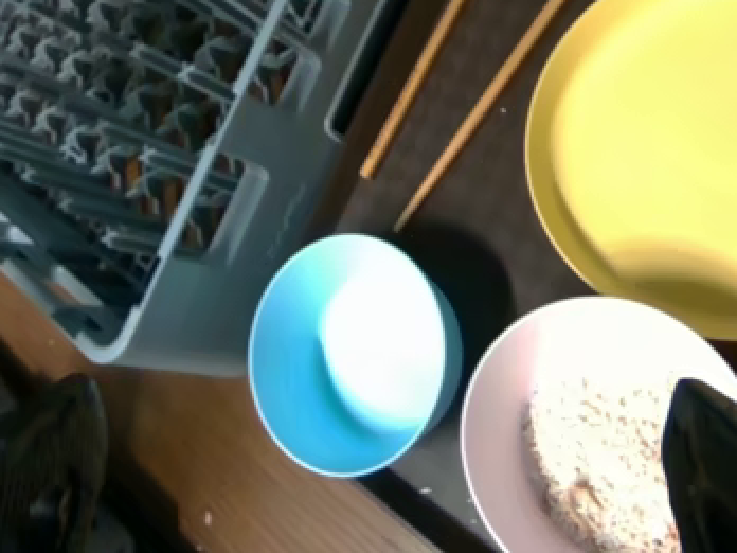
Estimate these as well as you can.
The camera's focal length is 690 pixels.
If the robot picked up the white bowl at pixel [596, 335], which horizontal direction would it need to carry it to reach the light blue bowl at pixel [354, 337]?
[A] left
[B] right
[A] left
Based on the photo, is the light blue bowl at pixel [354, 337] narrow enough to grip with fingers that open to 6 cm?
[A] No
[B] Yes
[A] No
